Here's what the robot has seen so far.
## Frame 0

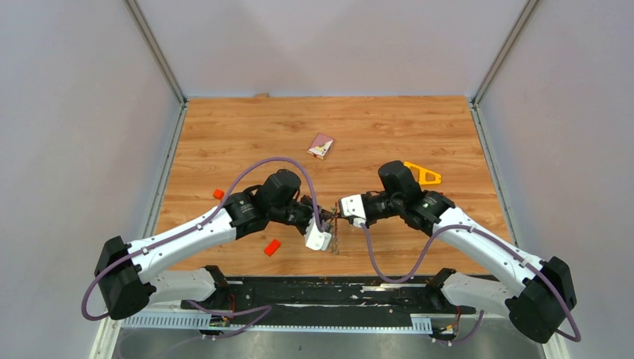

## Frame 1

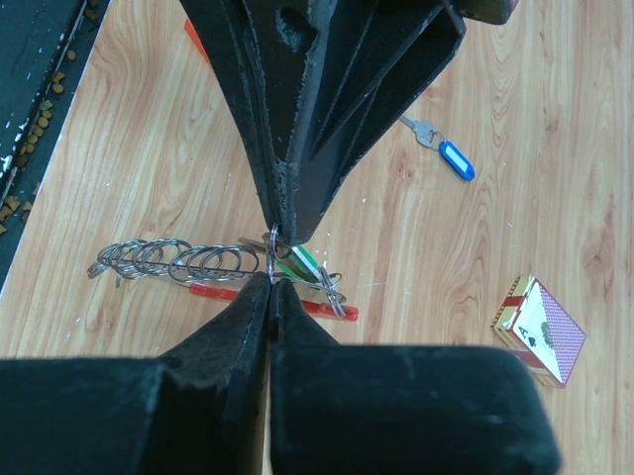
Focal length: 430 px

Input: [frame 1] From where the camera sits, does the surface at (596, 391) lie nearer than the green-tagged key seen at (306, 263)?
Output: nope
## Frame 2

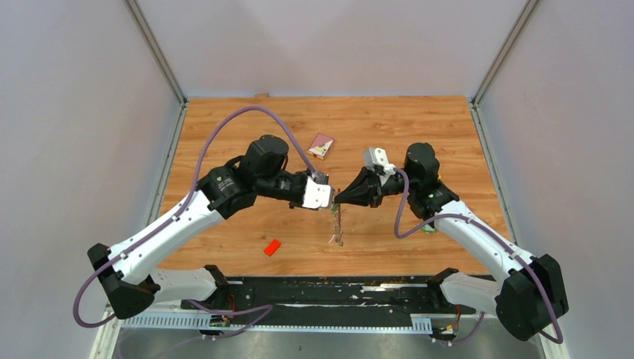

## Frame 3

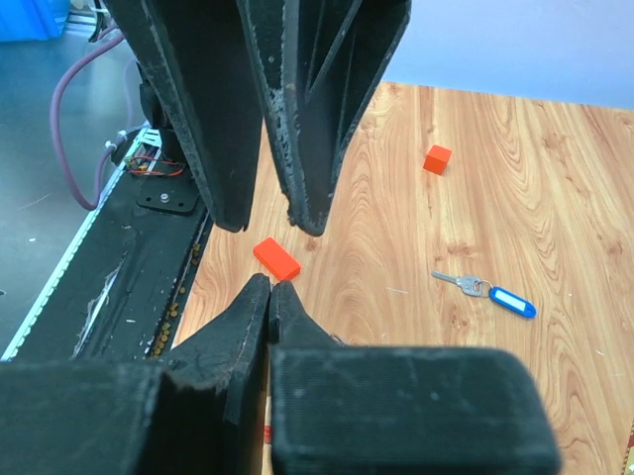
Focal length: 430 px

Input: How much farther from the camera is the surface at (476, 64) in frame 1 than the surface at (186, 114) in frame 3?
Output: 347mm
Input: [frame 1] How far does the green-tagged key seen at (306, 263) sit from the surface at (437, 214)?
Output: 282mm
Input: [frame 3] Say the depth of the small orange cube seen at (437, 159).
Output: 553mm
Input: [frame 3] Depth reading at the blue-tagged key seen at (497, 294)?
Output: 452mm
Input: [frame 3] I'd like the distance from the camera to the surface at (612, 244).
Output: 517mm
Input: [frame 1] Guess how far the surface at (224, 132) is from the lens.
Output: 324mm
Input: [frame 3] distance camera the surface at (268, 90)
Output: 102mm
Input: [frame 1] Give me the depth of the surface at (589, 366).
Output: 473mm
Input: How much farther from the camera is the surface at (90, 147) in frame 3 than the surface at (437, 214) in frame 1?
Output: 136mm
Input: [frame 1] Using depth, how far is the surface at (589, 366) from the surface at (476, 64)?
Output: 346mm
